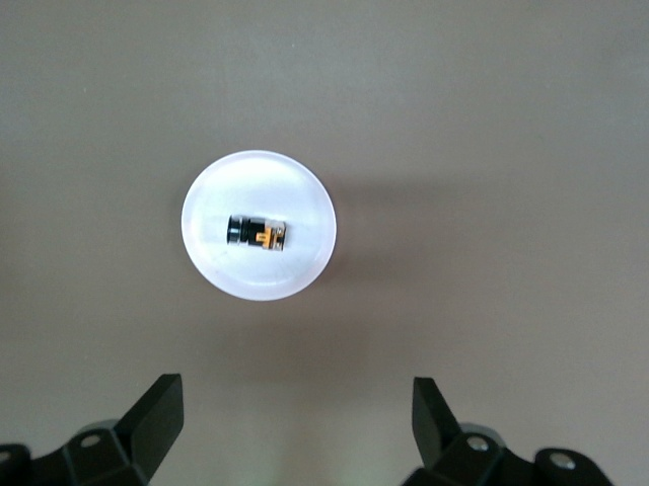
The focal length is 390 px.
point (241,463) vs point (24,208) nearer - point (24,208)
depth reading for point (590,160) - 47.5cm
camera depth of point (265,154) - 45.2cm
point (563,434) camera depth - 58.3cm
